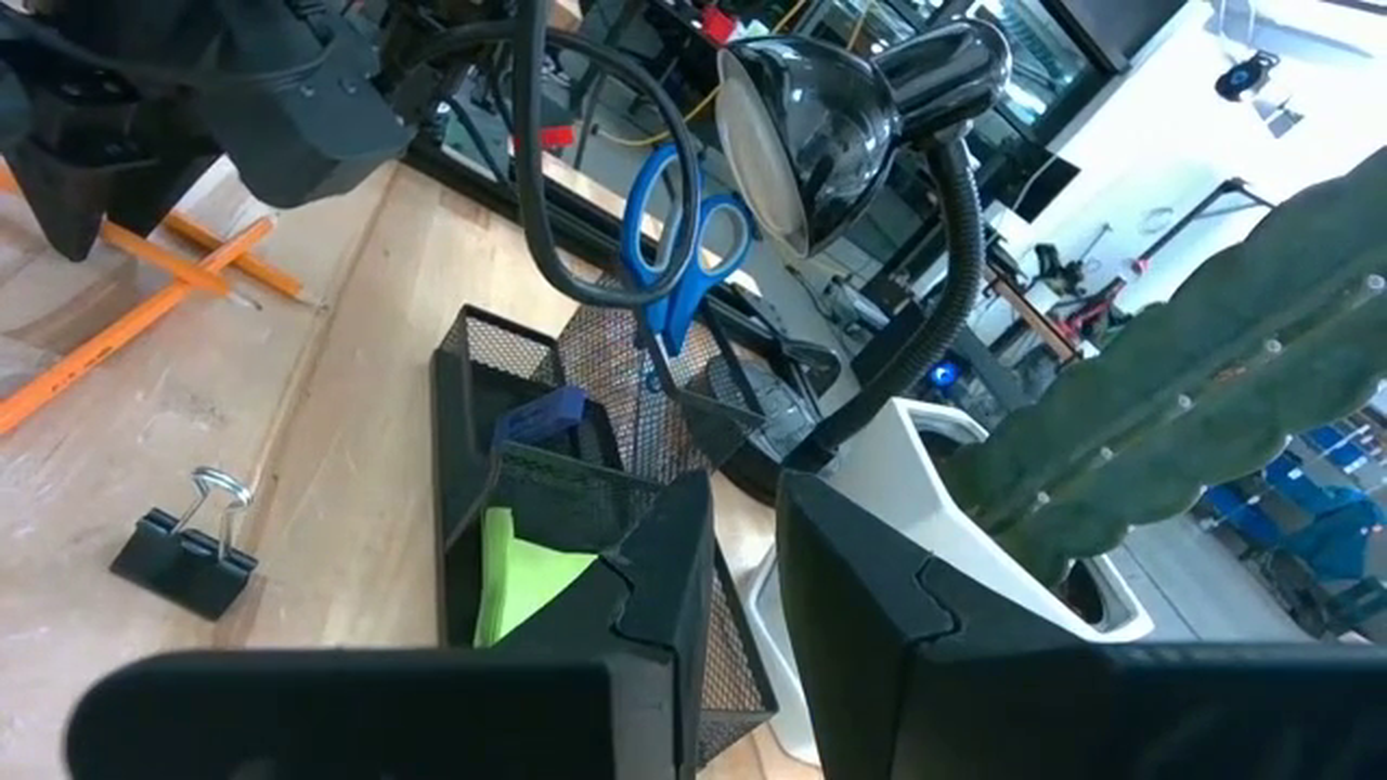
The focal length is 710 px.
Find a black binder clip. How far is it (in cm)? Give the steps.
Pixel: (185, 564)
Opposite edges: (149, 512), (252, 568)
Size in pixels = sqrt((252 - 149)^2 + (568 - 512)^2) = 117 px
Actual size ≈ 3.2 cm
Distance = focal length * actual size / size in pixels = 710 * 3.2 / 117 = 19.4 cm
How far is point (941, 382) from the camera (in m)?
3.390
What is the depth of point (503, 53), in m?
0.469
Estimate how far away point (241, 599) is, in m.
0.217
